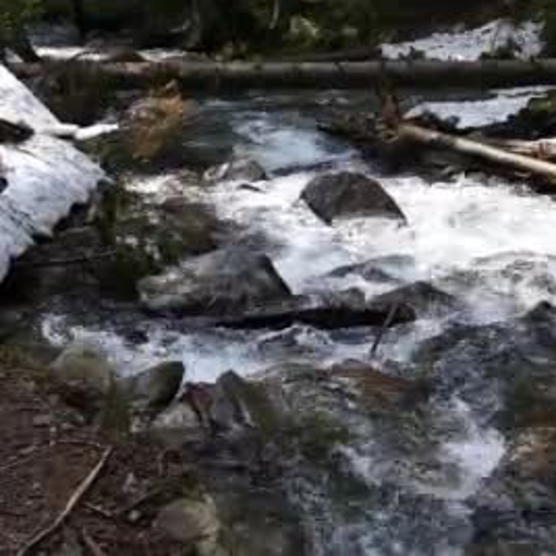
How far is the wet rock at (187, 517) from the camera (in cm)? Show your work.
Endpoints: (154, 524), (220, 524)
Real size ≈ 31.2 cm
Size in pixels = 220 - 154 = 66 px
Focal length ≈ 1000 px
Depth = focal length · real size / size in pixels = 1000 · 31.2 / 66 = 472.7 cm
